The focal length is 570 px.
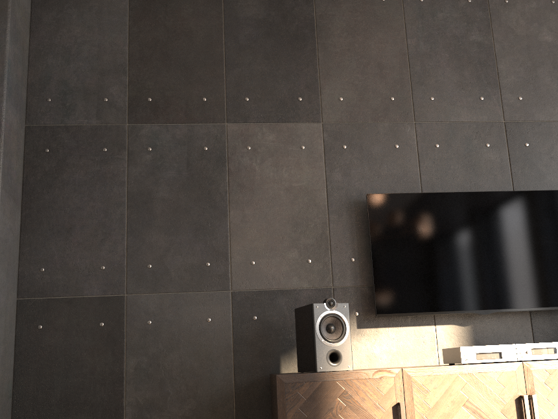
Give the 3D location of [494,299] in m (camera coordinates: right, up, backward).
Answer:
(1.24, -0.52, -3.25)

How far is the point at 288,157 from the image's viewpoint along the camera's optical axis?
3.48 m

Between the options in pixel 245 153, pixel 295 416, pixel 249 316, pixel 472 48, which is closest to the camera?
pixel 295 416

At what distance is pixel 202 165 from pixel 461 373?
185cm

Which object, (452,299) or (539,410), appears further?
(452,299)

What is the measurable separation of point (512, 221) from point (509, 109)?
30.2 inches

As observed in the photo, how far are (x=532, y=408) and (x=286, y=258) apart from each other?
149 centimetres

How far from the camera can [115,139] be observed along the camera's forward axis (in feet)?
11.2

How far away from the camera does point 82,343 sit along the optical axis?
3.10 meters

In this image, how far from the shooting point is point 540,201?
343 cm

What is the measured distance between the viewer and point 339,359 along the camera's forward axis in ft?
8.89

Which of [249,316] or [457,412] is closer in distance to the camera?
[457,412]

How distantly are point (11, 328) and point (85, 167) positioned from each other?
3.22 ft

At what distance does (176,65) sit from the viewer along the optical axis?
358 centimetres

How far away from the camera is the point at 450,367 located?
106 inches

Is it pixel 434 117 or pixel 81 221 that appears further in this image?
pixel 434 117

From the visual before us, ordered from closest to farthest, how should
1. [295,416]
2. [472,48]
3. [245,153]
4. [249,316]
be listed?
[295,416]
[249,316]
[245,153]
[472,48]

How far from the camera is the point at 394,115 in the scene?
3605 millimetres

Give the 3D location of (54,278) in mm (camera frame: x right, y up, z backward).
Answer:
(-1247, -384, -3181)

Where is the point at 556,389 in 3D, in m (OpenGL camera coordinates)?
(1.34, -0.87, -2.70)

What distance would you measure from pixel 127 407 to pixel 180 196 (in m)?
1.21

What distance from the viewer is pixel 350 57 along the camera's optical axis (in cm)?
369

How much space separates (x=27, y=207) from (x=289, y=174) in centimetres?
151
